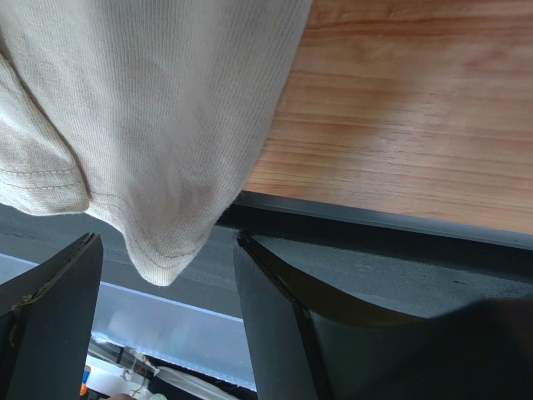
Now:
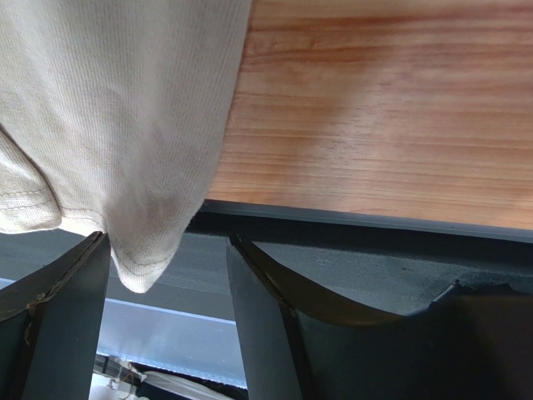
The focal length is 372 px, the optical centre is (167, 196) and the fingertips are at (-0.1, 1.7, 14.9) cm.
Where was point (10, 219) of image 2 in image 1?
[36, 200]
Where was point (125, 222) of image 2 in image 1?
[154, 211]
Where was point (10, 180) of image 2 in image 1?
[40, 158]
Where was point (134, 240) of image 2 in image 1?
[162, 231]
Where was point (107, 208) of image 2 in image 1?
[135, 195]
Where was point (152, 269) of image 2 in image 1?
[179, 261]
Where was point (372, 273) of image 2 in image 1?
[418, 284]
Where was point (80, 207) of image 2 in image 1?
[108, 193]
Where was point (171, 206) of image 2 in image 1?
[207, 194]
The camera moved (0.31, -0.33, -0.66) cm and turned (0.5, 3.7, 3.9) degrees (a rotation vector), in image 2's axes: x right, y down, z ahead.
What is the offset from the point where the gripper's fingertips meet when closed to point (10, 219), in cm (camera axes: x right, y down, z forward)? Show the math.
In image 1: (36, 200)
Lens distortion: small
With the camera's turn undone = (36, 200) rotated by (-0.5, -3.7, -3.9) degrees = (9, 213)
Shift in y = 213 - 219 = -6 px, too small to triangulate
Depth by eye ≈ 14.9 cm
Right of the camera = (x - centre x) · depth / focal length = (10 - 167) · 14.9 / 372 = -6.3 cm
Down from the camera = (y - centre y) · depth / focal length = (219 - 196) · 14.9 / 372 = 0.9 cm
From the fingertips = (right, down, depth) - fingertips = (-6.3, 0.9, 14.9) - (-0.1, 1.7, 14.9) = (-6.2, -0.8, 0.0) cm
If I closed now, would that point be between the fingertips? no
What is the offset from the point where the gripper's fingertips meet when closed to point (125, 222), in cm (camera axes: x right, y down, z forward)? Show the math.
In image 1: (154, 211)
Lens distortion: small
With the camera's turn undone = (154, 211) rotated by (-0.5, -3.7, -3.9) degrees = (131, 216)
Shift in x = 131 - 125 = 6 px, too small to triangulate
Depth by eye ≈ 13.5 cm
Right of the camera = (x - centre x) · depth / focal length = (125 - 167) · 13.5 / 372 = -1.5 cm
Down from the camera = (y - centre y) · depth / focal length = (222 - 196) · 13.5 / 372 = 0.9 cm
From the fingertips = (right, down, depth) - fingertips = (-1.5, 0.9, 13.5) - (-0.1, 1.7, 14.9) = (-1.4, -0.8, -1.4) cm
If I closed now, would that point be between the fingertips? maybe
